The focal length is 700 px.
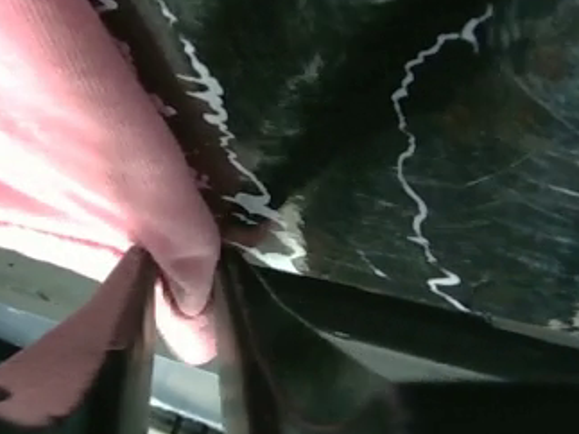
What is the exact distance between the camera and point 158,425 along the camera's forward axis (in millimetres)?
933

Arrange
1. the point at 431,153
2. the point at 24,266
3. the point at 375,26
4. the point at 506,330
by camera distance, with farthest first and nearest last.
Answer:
the point at 24,266 → the point at 506,330 → the point at 431,153 → the point at 375,26

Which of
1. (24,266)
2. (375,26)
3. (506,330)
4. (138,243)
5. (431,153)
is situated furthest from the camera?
(24,266)

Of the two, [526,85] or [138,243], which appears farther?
[138,243]

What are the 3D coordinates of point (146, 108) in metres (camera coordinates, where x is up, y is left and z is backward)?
(0.015, 0.020, -0.096)

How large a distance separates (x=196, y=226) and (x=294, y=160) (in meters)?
0.029

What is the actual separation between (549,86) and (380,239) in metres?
0.054

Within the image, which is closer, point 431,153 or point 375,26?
point 375,26

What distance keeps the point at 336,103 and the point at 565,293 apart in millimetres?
56

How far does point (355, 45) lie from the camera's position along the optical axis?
0.074 metres

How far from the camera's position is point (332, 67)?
7.9 cm

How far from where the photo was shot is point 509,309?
135 millimetres

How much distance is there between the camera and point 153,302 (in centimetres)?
11.9

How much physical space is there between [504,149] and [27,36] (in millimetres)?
57

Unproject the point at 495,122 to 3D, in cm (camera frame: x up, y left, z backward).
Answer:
(1.0, -2.2, -8.0)

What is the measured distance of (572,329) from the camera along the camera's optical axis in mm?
133

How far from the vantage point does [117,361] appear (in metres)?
0.084

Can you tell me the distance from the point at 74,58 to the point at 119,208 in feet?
0.128

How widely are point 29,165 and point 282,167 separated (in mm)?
41

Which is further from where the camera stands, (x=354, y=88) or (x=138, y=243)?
(x=138, y=243)

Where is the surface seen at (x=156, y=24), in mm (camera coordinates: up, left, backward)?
(23, 16, -81)

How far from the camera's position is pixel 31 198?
131mm

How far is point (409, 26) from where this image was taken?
69 millimetres
